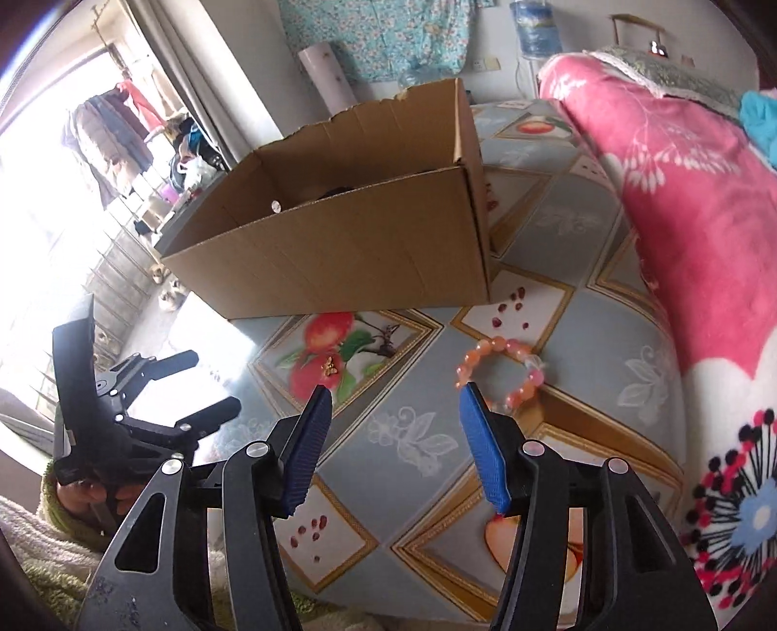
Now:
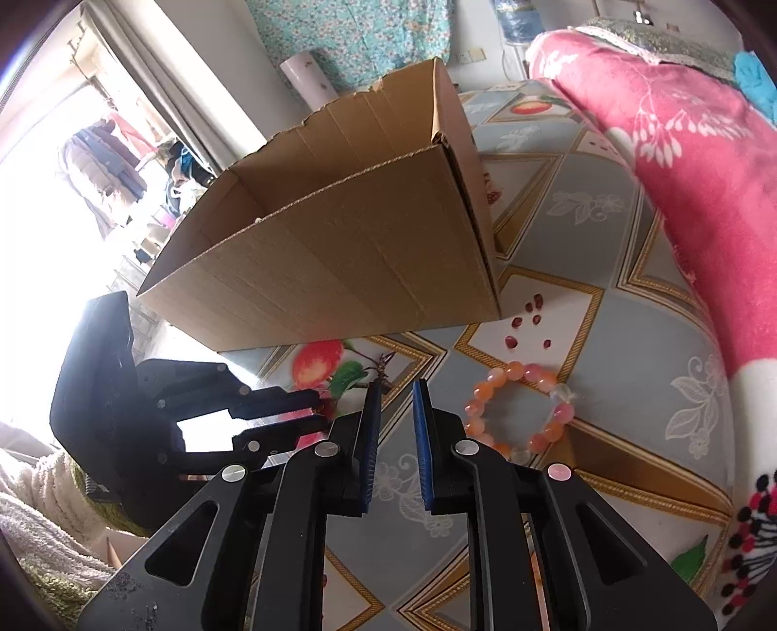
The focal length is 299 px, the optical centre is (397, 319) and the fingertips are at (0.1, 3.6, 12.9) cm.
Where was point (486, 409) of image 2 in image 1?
[473, 371]
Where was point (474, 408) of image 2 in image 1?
[463, 370]
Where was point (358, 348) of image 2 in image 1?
[367, 320]
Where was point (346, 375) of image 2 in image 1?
[356, 341]
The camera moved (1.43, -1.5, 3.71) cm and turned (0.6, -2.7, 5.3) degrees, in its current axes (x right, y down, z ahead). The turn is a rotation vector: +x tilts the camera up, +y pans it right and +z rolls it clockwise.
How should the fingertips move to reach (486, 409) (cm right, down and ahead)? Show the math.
Match in image 1: (473, 371)
Lens distortion: too large to triangulate
Estimated depth ≈ 14.0 cm
Right of the camera ≈ 4.5 cm
Down from the camera ≈ 4.5 cm
From the fingertips = (right, down, depth) − fingertips = (4.5, 4.5, 14.0) − (0.1, 3.6, 12.9) = (4.4, 0.9, 1.1) cm
Is that point where the fingertips would close? maybe
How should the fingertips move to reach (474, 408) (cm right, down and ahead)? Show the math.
Match in image 1: (463, 370)
Lens distortion: too large to triangulate
Estimated depth ≈ 13.7 cm
Right of the camera ≈ 3.7 cm
Down from the camera ≈ 4.3 cm
From the fingertips = (right, down, depth) − fingertips = (3.7, 4.3, 13.7) − (0.1, 3.6, 12.9) = (3.6, 0.7, 0.8) cm
Is that point where the fingertips would close? maybe
